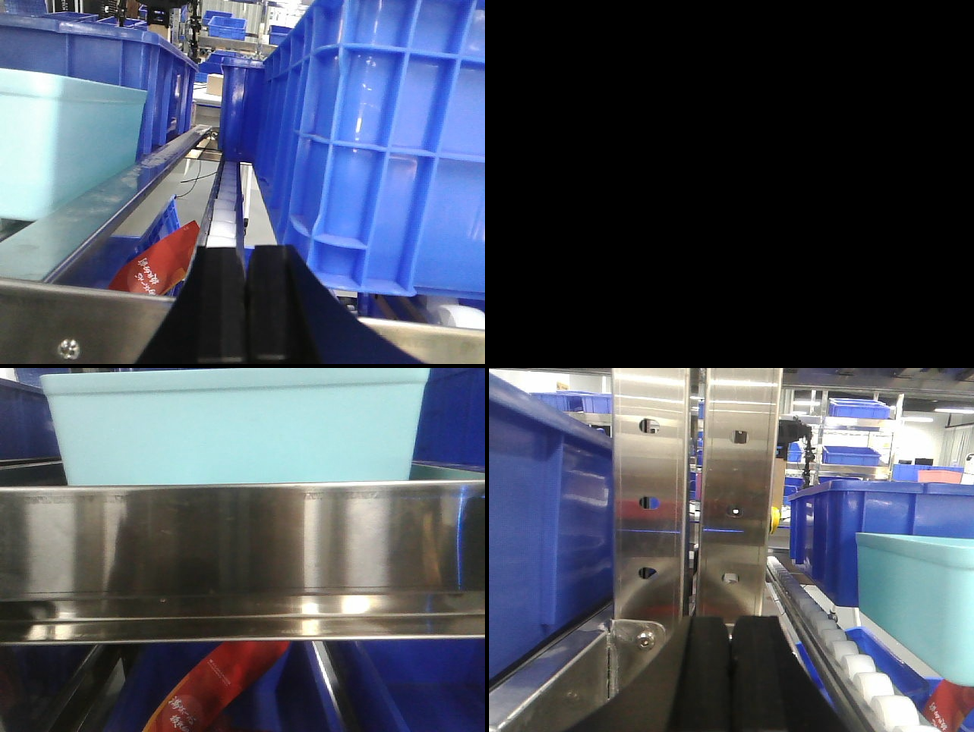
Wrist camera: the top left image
which is deeper the spot at (177, 325) or the shelf at pixel (53, 254)
Reply in plain English.
The shelf at pixel (53, 254).
Please report the distance between the lens and the spot at (112, 292). Reply in plain English.
Depth: 0.175 metres.
Tell me the distance between the camera and the spot at (465, 122). Reply in plain English.
The camera is 0.200 metres from the spot at (465, 122).
please estimate depth for the spot at (283, 280)
Reply in plain English.
Approximately 0.092 metres.
In three-dimensional space, how far apart are the spot at (378, 204) and the shelf at pixel (53, 254)? Reply in plain English.
I'd say 0.176 metres.
How much is the distance from the spot at (465, 122) to the spot at (65, 235)? Reply in plain English.
It's about 0.233 metres.
From where this photo was taken, how far away is the spot at (65, 235)? Reply in plain English.
It's 0.226 metres away.
